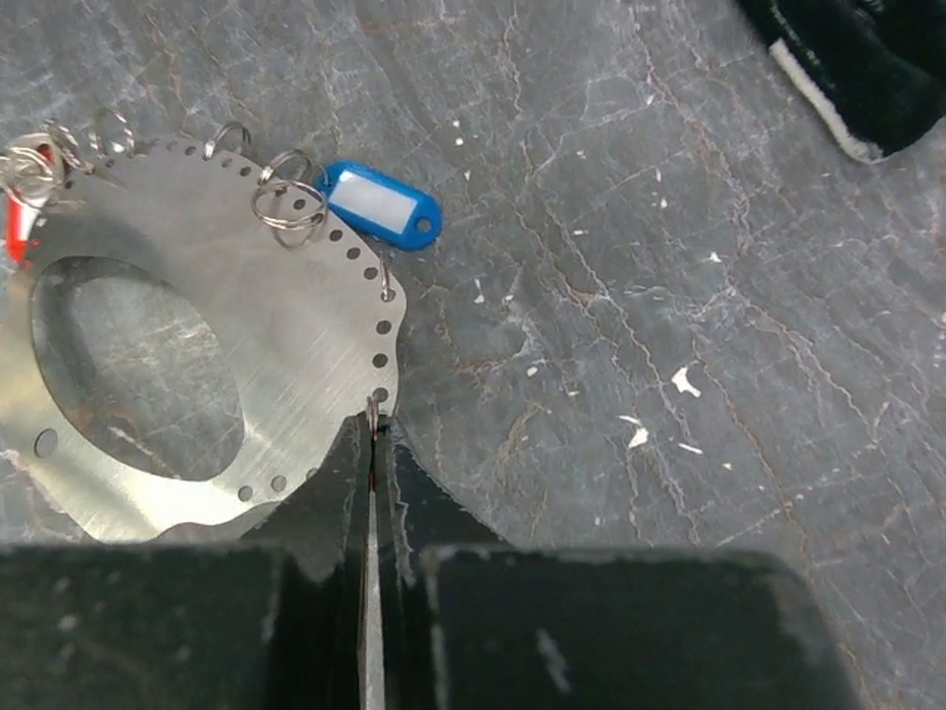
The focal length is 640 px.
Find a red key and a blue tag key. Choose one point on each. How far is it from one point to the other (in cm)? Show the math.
Red key: pixel (21, 222), depth: about 23.8 cm
Blue tag key: pixel (385, 204), depth: about 23.2 cm
Difference across the image: about 13.7 cm
Depth difference = 23.8 - 23.2 = 0.6 cm
Straight-line distance = sqrt(difference across the image^2 + depth difference^2) = sqrt(13.7^2 + 0.6^2) = 13.7 cm
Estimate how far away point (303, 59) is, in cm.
24.8
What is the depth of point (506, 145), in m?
0.236
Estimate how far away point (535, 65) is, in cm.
24.1
